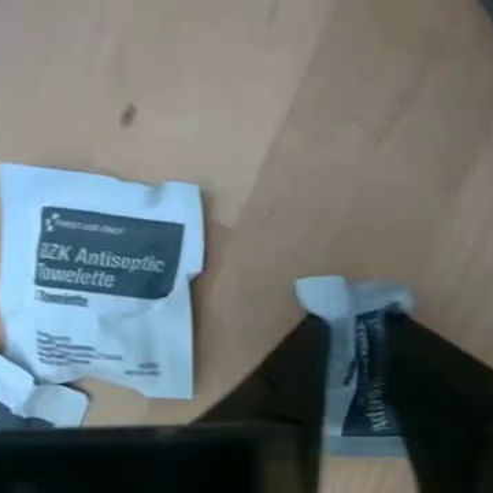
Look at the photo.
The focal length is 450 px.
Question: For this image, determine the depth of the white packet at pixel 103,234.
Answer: 10.2 cm or so.

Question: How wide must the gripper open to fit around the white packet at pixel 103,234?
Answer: Maybe 4.5 cm.

